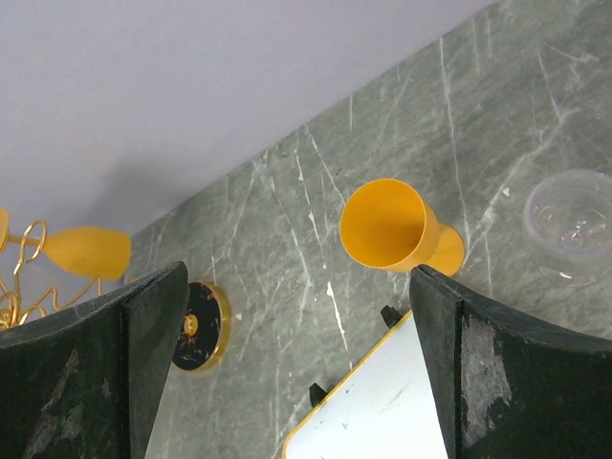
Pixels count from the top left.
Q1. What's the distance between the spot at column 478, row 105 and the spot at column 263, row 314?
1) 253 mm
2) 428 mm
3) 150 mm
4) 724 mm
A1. 2

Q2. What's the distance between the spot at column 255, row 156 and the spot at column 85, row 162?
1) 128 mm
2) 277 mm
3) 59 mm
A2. 2

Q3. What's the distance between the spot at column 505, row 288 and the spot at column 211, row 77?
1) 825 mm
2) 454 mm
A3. 2

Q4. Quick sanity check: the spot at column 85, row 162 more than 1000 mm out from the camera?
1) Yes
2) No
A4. 2

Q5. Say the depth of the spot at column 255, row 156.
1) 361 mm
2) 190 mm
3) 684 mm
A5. 3

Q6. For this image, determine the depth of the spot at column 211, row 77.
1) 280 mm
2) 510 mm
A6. 2

